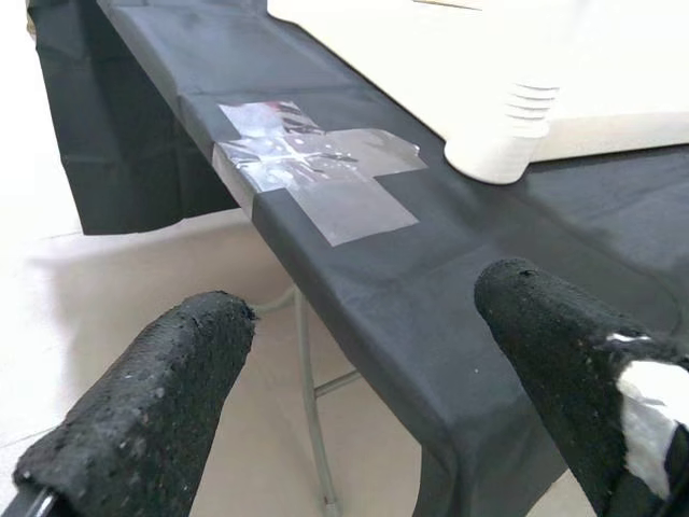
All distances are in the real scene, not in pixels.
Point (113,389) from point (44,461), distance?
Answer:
0.011 m
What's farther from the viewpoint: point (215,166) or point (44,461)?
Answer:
point (215,166)
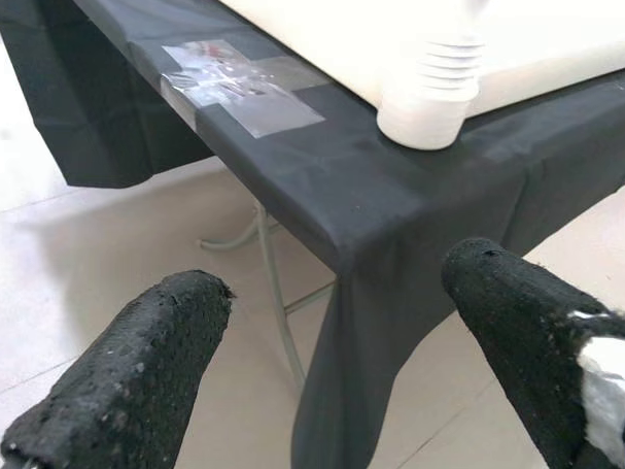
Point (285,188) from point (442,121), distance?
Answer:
0.108 m
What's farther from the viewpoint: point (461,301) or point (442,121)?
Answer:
point (442,121)
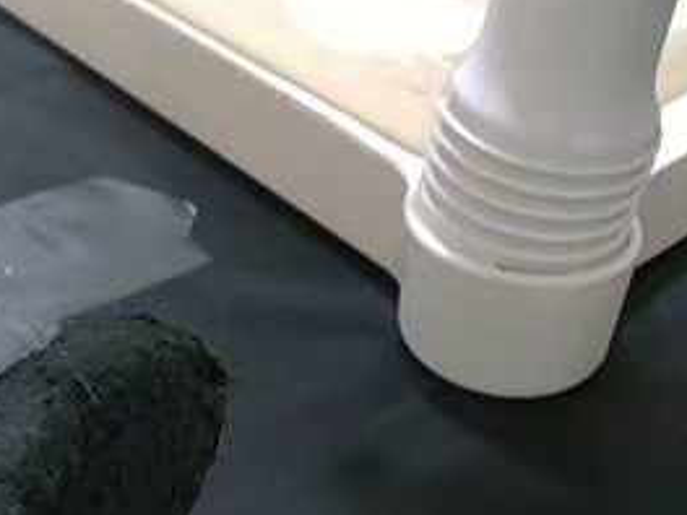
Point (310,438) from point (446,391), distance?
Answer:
0.032 m
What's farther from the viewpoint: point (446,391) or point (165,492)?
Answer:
point (446,391)
